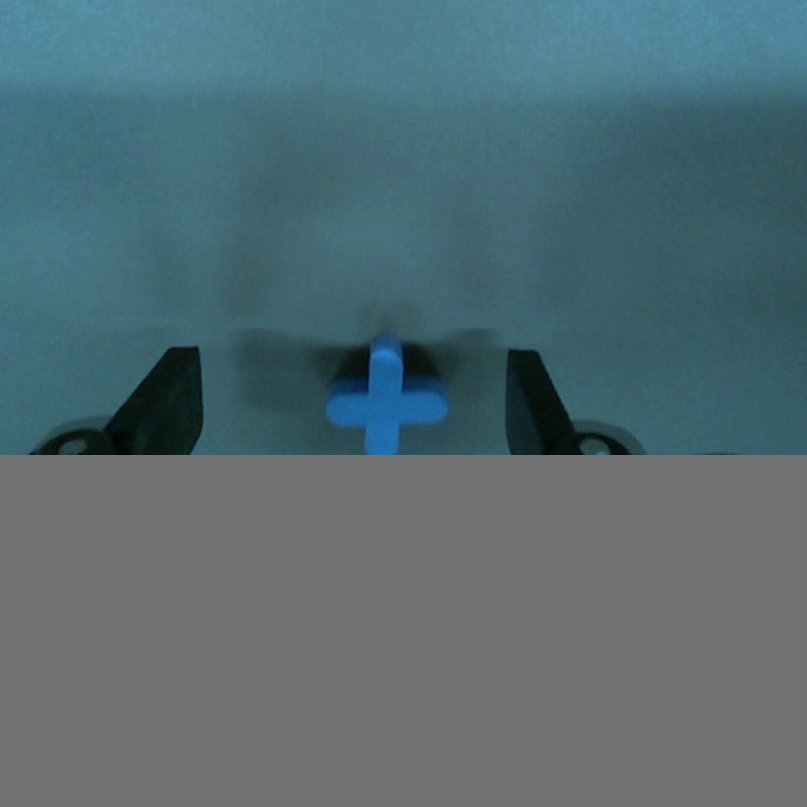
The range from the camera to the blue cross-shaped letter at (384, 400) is 0.16 meters.
